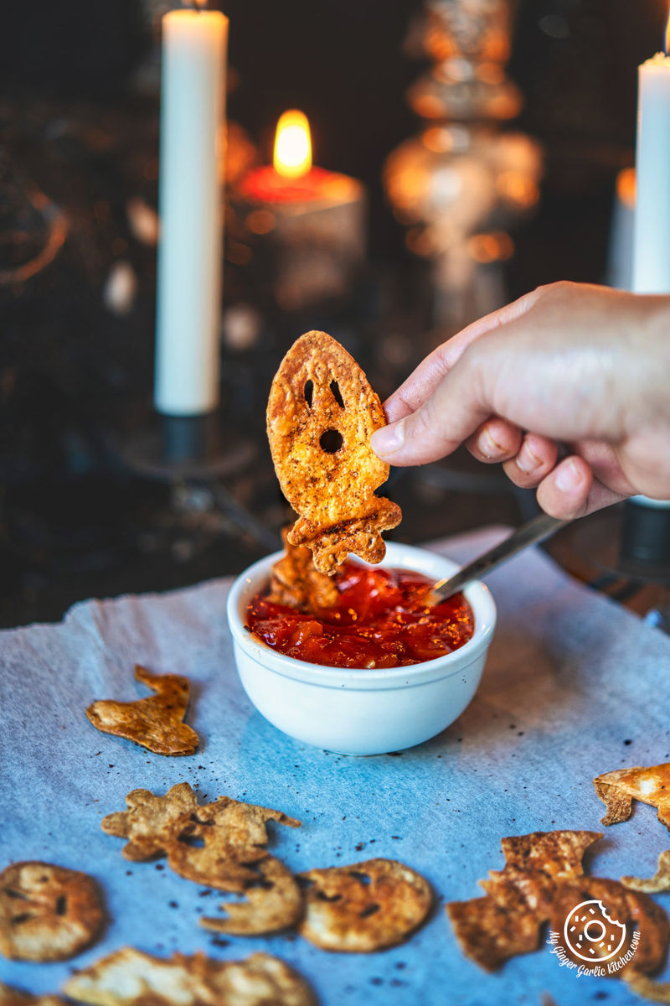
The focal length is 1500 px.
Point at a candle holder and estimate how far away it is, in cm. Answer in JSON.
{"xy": [197, 464], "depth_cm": 66.9}
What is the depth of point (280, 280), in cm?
83.3
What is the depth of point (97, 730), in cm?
58.0
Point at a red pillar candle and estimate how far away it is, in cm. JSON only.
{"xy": [306, 217], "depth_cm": 81.1}
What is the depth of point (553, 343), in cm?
52.1
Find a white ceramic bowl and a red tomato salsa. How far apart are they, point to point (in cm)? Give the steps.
White ceramic bowl: at (361, 691), depth: about 54.0 cm
Red tomato salsa: at (368, 620), depth: about 58.1 cm
Gap in the image plane: about 2.2 cm
Depth gap = 58.1 - 54.0 = 4.1 cm
Straight-line distance = sqrt(gap in the image plane^2 + depth gap^2) = sqrt(2.2^2 + 4.1^2) = 4.7 cm
